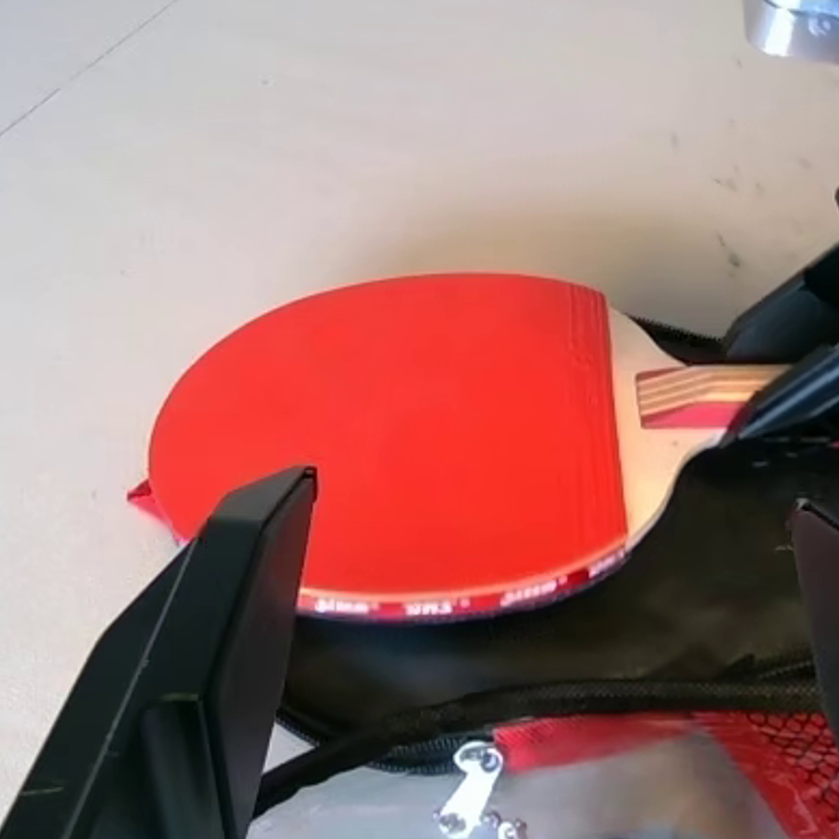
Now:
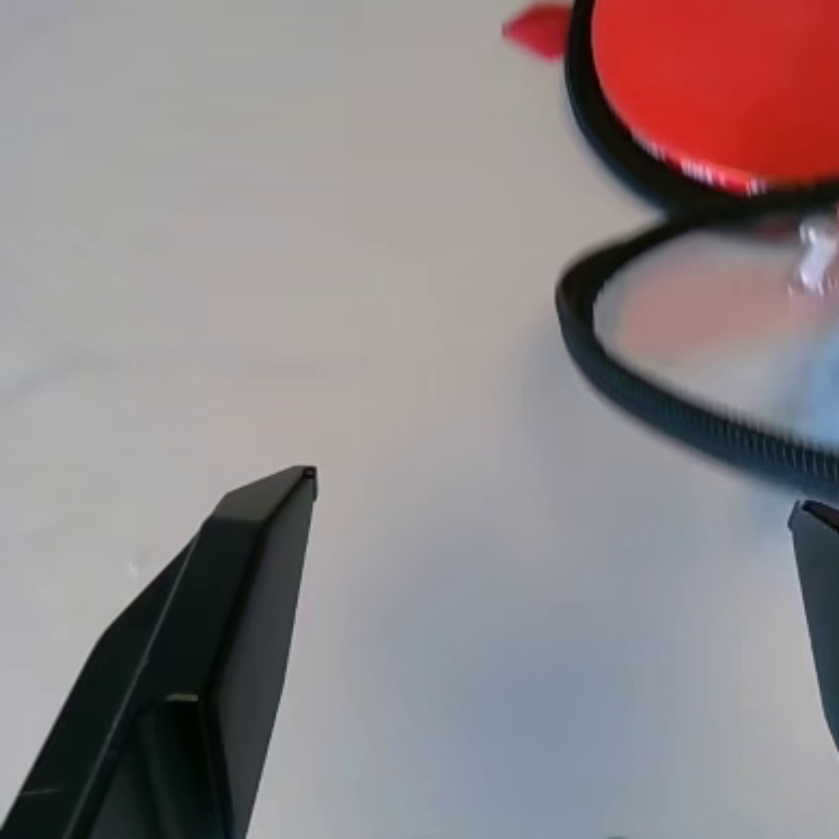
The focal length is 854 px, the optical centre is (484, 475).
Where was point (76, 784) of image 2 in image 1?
on the gripper
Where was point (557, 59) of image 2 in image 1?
hidden
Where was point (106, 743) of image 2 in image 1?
on the gripper
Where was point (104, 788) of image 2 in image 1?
on the gripper
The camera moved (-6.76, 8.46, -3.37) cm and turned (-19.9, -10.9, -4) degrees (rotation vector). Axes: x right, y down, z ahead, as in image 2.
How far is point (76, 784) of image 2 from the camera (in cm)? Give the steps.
Same point in image 1: it moves with the camera, so can't triangulate
Depth by eye ≈ 6.9 cm
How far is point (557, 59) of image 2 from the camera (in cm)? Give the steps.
Same point in image 1: hidden, so can't triangulate
Depth by eye ≈ 32.4 cm
